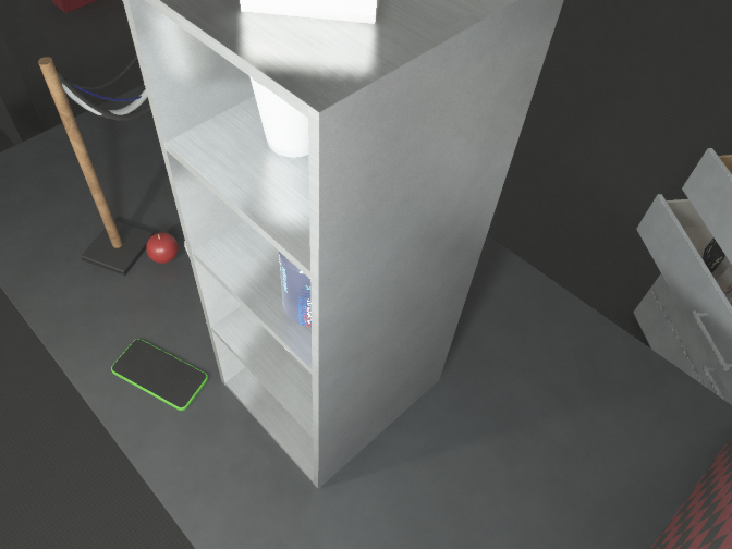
The real-world distance between point (338, 409) and the phone at pixel (159, 374) is approximately 40.4 cm.
Out of the phone at pixel (159, 374) and point (341, 150), closest to the camera is point (341, 150).
Between point (508, 416) and point (338, 409), the lens is nearest to point (338, 409).
Point (267, 409) and point (341, 150) are 66.0 cm apart.
